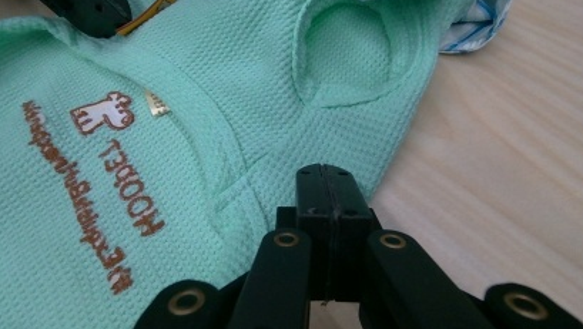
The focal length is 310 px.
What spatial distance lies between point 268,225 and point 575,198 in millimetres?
113

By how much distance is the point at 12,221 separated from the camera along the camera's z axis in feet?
0.32

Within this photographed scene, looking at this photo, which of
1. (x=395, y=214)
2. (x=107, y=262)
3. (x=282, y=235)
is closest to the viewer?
(x=282, y=235)

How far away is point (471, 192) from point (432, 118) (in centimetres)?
3.3

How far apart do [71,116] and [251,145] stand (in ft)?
0.25

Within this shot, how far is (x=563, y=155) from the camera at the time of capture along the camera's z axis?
120 mm

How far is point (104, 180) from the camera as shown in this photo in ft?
0.34

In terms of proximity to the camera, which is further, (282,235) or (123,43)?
(123,43)

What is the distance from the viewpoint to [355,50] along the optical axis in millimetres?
129

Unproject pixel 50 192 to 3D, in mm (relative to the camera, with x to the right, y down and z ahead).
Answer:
(-80, 9, 101)

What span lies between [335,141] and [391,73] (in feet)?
0.13

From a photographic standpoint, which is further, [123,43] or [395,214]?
[123,43]

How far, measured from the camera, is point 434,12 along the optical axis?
11.9 centimetres

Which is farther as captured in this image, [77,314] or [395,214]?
[395,214]

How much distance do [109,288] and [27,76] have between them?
0.11 meters

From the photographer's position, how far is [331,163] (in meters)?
0.10

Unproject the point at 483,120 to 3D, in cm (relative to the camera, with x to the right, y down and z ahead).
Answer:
(8.0, -1.8, 12.8)

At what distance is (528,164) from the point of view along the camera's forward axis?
0.12 meters

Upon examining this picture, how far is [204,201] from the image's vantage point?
0.318 feet

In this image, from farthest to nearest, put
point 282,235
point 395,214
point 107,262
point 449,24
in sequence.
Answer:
point 449,24
point 395,214
point 107,262
point 282,235

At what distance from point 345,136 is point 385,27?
56mm

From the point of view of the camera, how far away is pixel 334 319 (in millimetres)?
94

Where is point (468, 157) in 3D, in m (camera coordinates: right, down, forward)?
(0.069, -0.003, 0.121)
